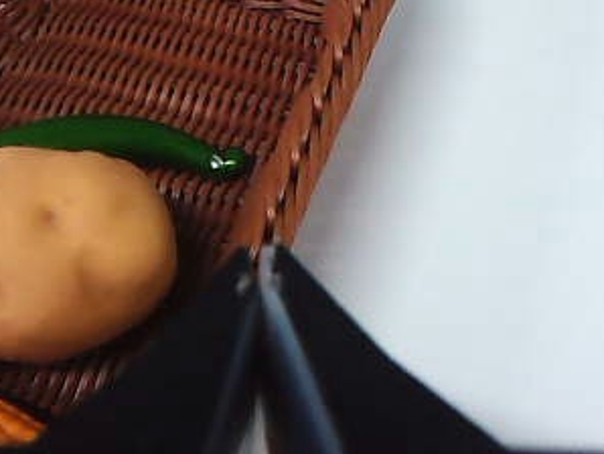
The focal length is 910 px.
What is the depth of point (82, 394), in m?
0.29
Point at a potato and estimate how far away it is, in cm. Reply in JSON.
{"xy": [31, 254], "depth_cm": 25.9}
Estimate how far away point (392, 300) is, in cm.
31.4
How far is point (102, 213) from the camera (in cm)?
26.8
